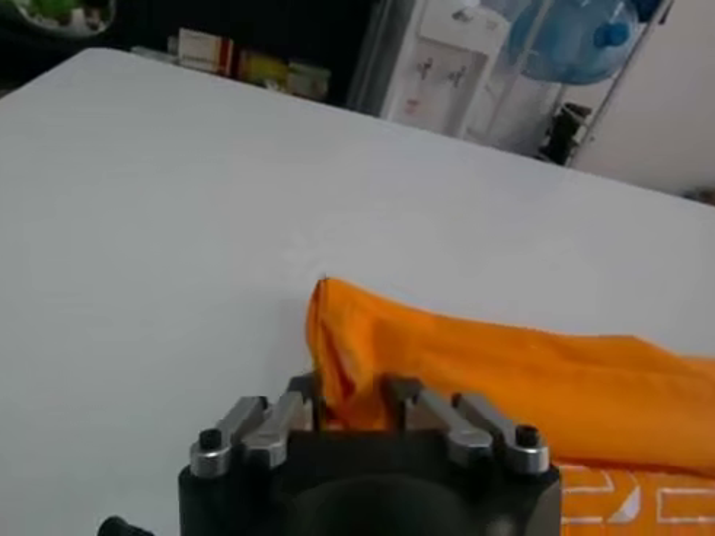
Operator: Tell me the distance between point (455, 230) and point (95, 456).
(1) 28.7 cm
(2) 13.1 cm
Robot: (1)
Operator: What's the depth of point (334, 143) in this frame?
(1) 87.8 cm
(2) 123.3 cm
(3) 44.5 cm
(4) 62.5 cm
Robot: (3)
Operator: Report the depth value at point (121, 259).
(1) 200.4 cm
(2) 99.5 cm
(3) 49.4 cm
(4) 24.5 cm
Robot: (4)
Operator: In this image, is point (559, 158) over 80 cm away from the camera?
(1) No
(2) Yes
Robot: (2)
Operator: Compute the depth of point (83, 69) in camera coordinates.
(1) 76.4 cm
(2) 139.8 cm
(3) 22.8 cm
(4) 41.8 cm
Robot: (4)
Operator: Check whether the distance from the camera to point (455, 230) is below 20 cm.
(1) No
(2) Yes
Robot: (1)
